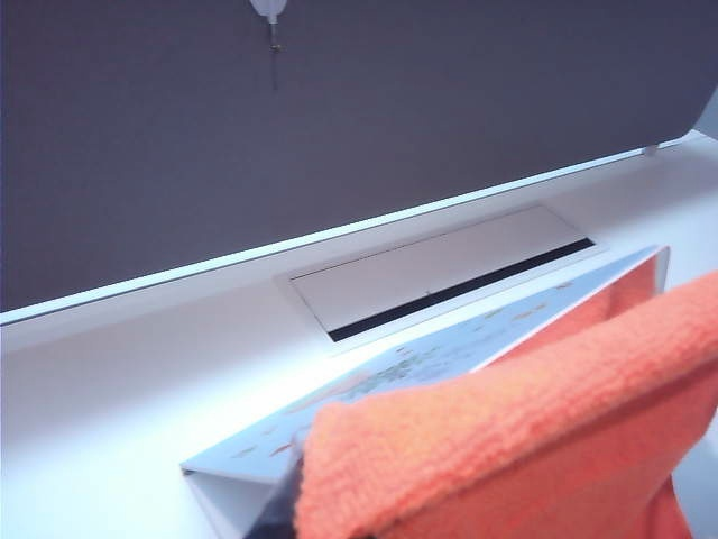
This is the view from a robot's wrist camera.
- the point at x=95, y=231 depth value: 0.413 m
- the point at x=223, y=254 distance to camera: 0.497 m
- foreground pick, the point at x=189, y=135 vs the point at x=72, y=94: the point at x=72, y=94
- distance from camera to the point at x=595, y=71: 0.639 m
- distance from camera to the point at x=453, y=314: 0.511 m
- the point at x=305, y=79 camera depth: 0.430 m
